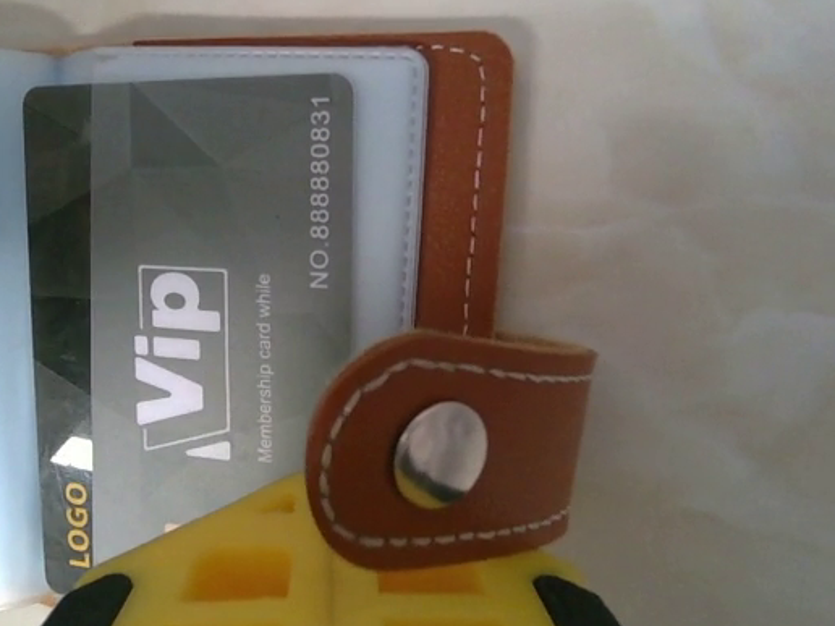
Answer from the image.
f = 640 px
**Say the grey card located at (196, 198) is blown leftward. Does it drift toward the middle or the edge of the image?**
The edge

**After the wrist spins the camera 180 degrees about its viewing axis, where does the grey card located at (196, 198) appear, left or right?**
Right

